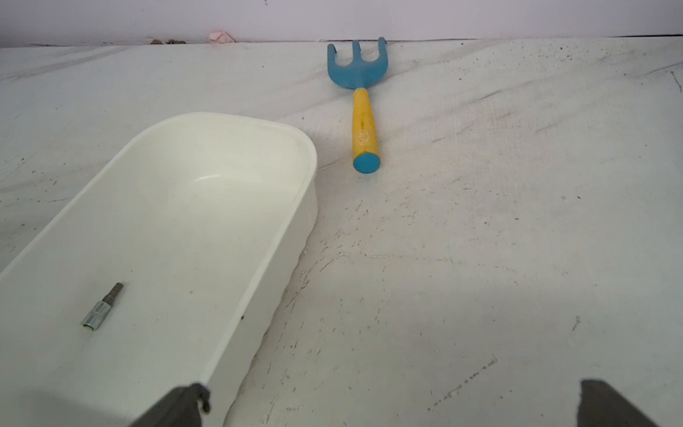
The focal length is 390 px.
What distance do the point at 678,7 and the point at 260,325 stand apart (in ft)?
1.820

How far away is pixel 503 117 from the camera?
38.8 centimetres

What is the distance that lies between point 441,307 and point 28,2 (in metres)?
0.671

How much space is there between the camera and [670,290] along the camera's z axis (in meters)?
0.260

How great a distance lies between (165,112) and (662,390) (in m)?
0.515

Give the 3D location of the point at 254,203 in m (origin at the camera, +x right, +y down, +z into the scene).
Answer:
(-0.076, -0.010, 0.364)

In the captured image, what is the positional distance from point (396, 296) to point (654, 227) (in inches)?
8.40

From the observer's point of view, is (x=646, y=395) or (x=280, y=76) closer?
(x=646, y=395)

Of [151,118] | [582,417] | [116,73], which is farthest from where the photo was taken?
[116,73]

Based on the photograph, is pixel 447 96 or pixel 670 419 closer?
pixel 670 419

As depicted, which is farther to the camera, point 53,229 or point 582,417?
point 53,229

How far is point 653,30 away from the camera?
43.0 centimetres

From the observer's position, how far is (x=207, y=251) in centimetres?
34.0

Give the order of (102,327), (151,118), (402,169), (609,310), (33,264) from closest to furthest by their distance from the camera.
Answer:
(609,310)
(33,264)
(102,327)
(402,169)
(151,118)

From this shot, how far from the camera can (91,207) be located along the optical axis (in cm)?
31.5

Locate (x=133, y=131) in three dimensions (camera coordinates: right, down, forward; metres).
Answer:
(-0.229, -0.087, 0.460)

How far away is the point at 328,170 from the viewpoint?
0.379m

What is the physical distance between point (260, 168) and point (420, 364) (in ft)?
0.687

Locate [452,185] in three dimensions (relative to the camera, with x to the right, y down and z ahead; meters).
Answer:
(0.102, -0.025, 0.346)

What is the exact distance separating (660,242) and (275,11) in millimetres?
484

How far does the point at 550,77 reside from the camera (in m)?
0.415

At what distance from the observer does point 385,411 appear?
0.821 feet

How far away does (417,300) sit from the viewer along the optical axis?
0.288 metres
